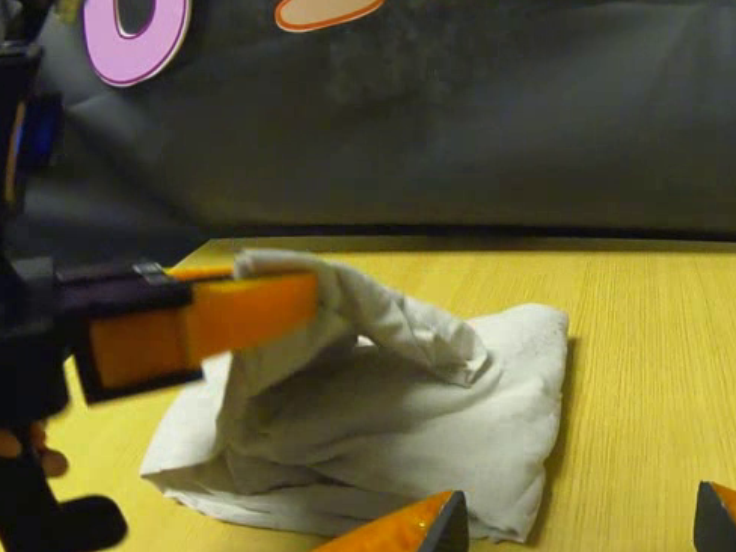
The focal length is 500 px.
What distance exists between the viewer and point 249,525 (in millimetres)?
312

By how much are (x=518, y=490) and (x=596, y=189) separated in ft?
1.237

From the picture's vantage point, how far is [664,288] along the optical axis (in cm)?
43.4

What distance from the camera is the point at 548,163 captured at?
0.485 meters

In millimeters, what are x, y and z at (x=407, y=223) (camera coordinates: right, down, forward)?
(49, -74, 621)

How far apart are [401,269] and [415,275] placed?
2.7 cm

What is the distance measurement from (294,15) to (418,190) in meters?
0.285

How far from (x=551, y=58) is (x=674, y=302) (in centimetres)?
31.3

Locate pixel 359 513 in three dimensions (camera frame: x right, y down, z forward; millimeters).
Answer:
(-19, 172, 288)

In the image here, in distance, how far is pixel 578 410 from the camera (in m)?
0.333

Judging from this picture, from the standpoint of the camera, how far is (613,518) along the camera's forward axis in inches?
9.34

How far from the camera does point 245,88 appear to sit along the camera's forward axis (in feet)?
1.820

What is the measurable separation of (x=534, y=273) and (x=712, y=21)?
374 millimetres

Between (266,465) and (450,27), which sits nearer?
(266,465)

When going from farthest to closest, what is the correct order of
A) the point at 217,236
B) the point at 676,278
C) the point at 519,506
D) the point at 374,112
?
1. the point at 217,236
2. the point at 374,112
3. the point at 676,278
4. the point at 519,506

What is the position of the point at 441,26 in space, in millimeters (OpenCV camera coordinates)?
(48, -288, 439)

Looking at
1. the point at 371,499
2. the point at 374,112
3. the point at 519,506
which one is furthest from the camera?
the point at 374,112

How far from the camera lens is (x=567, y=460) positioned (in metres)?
0.294

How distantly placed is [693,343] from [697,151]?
23.2cm

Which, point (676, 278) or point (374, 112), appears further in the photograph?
point (374, 112)

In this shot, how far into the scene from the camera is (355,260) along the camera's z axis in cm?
67.9

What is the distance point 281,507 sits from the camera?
0.308 meters

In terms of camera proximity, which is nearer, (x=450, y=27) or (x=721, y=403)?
(x=721, y=403)
